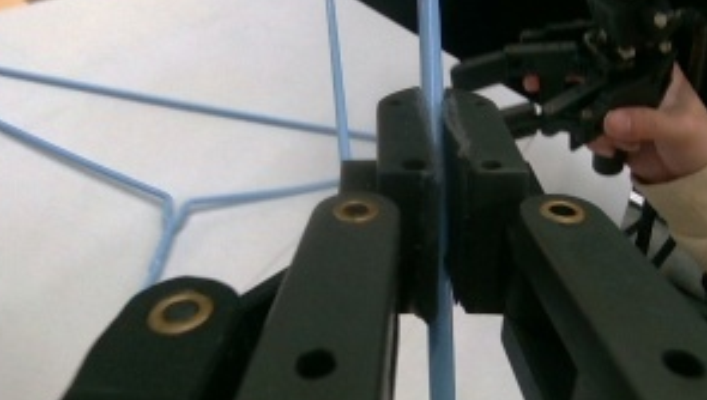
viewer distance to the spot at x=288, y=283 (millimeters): 65
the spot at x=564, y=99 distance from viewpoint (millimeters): 308
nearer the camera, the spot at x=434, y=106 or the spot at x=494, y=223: spot at x=494, y=223
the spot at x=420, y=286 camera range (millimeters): 93
